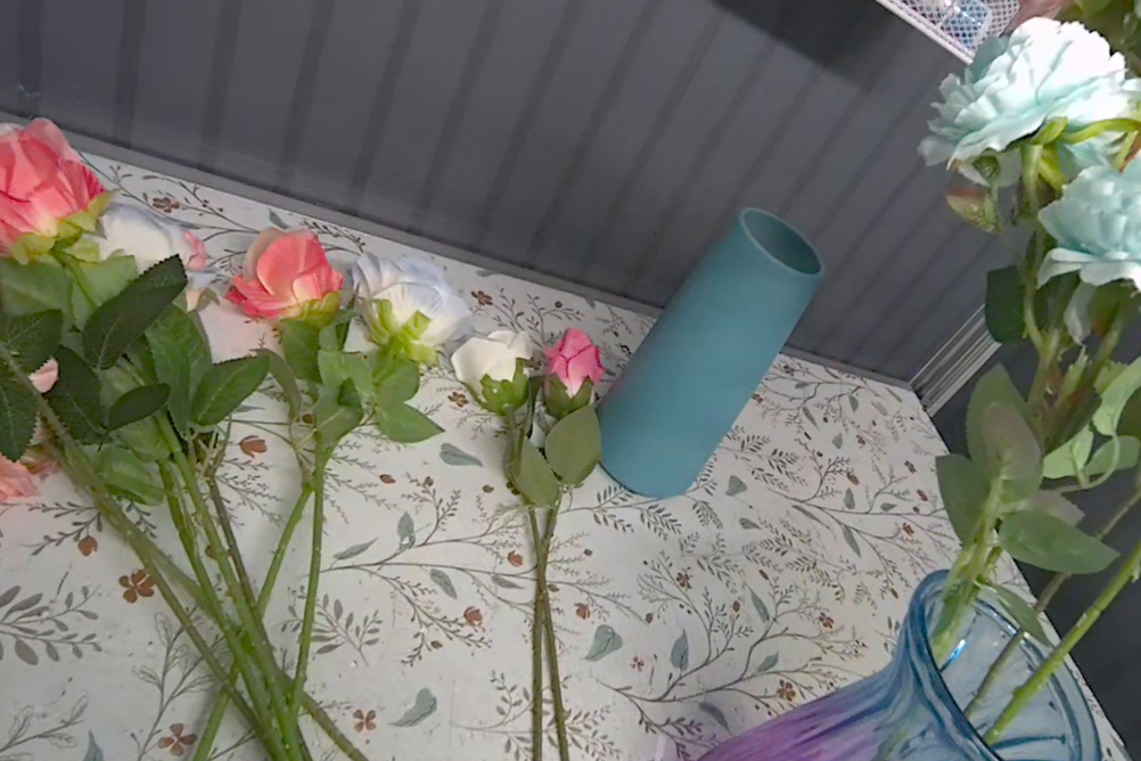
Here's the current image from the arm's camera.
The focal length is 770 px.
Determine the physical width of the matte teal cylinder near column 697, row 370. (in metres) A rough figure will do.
Roughly 0.08 m.
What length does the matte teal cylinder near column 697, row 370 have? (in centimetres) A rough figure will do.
I make the matte teal cylinder near column 697, row 370 about 22 cm.
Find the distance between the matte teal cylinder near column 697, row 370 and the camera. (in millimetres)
Approximately 546 mm.
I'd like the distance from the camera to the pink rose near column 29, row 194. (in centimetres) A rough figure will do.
Roughly 38 cm from the viewpoint.
